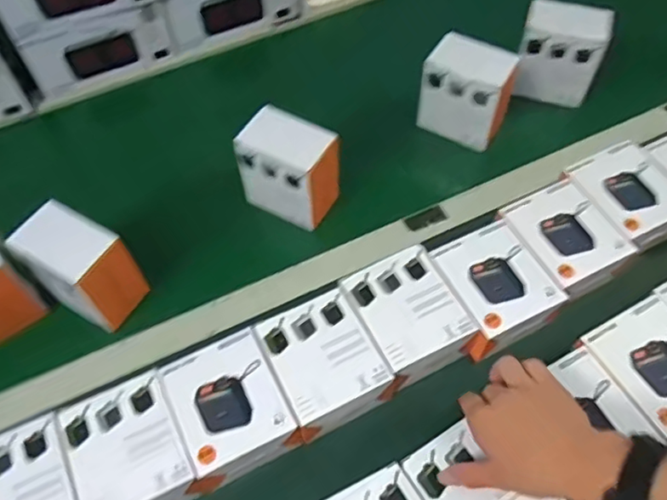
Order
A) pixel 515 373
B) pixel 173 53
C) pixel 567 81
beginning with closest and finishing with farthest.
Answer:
pixel 515 373 → pixel 567 81 → pixel 173 53

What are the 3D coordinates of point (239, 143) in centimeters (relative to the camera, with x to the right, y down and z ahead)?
(-10.3, -11.7, 66.0)

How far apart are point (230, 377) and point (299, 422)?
7.8 centimetres

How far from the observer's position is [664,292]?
593 mm

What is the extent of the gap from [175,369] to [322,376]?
14.0 cm

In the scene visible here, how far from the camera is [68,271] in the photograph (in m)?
0.582

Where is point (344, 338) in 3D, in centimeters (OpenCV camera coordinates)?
(1.0, 8.5, 58.3)

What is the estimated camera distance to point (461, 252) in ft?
2.054

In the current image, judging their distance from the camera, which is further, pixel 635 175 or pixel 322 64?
pixel 322 64

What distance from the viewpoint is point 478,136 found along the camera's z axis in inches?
29.89

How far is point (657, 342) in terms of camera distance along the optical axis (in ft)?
1.860

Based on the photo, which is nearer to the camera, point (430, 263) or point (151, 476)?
point (151, 476)

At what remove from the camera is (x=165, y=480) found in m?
0.520

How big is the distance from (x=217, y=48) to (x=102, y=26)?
17.0 cm

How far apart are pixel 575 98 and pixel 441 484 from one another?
54.8 cm

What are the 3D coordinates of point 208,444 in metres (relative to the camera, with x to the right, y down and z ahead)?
(-0.111, 0.173, 0.536)

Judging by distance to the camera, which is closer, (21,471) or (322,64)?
(21,471)

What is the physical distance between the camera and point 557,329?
679 mm

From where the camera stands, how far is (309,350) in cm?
57.6

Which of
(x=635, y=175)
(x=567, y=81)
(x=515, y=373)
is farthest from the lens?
(x=567, y=81)

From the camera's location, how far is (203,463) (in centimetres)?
52.7

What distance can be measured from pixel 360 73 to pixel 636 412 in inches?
23.69

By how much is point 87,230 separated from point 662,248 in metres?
0.638
